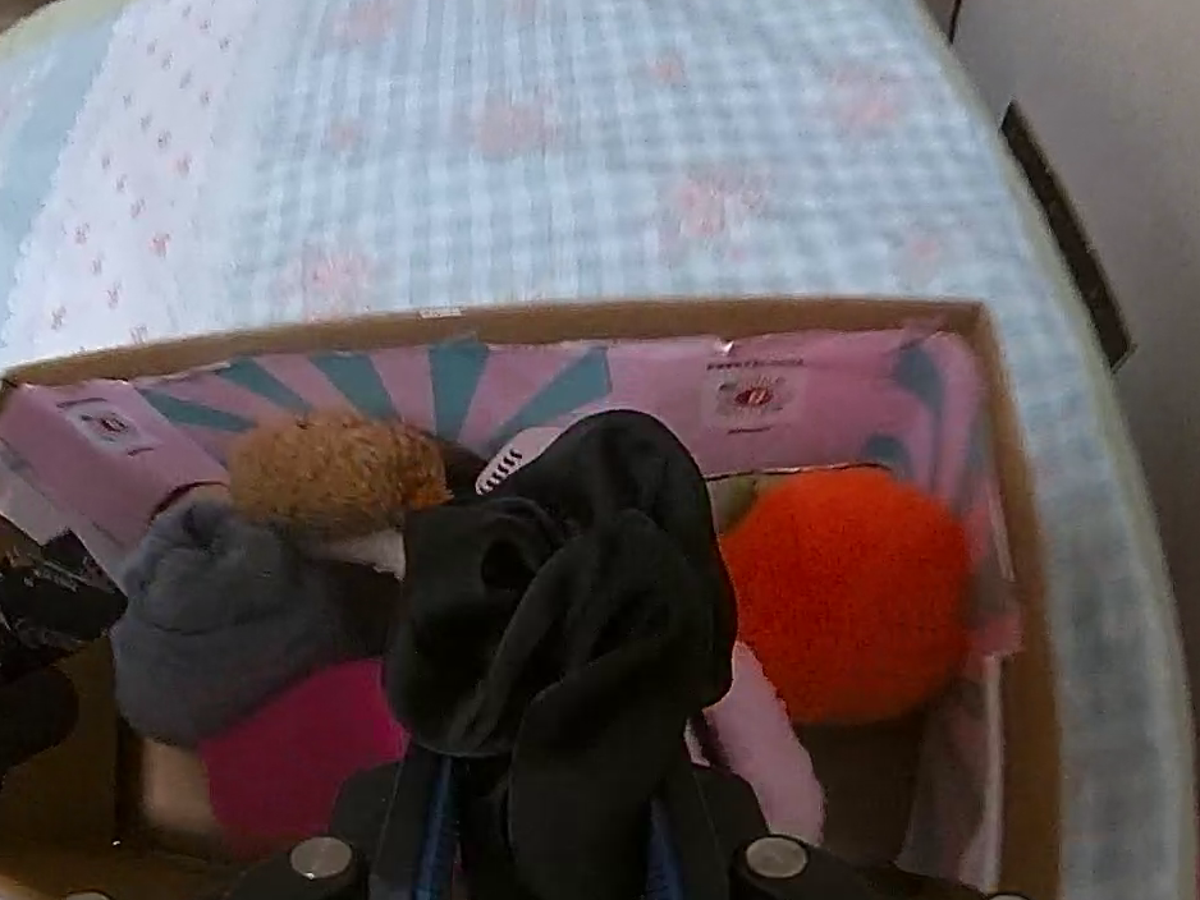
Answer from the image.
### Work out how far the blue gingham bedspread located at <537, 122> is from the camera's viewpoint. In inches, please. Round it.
13

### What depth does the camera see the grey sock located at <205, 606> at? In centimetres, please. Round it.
21

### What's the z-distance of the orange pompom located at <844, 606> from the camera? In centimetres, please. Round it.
18

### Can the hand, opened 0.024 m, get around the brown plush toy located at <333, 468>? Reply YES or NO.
NO

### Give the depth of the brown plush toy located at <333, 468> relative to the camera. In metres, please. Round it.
0.22

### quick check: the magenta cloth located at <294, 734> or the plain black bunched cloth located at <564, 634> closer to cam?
plain black bunched cloth

